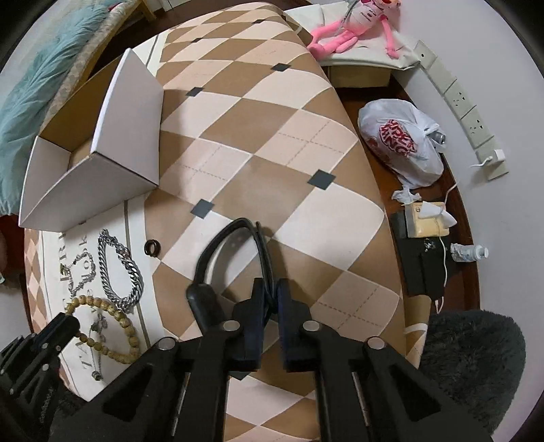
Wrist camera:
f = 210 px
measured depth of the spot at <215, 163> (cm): 14.5
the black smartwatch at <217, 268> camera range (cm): 13.6
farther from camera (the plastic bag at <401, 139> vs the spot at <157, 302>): plastic bag at <401, 139>
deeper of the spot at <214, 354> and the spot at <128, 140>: spot at <128, 140>
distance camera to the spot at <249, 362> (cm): 6.5
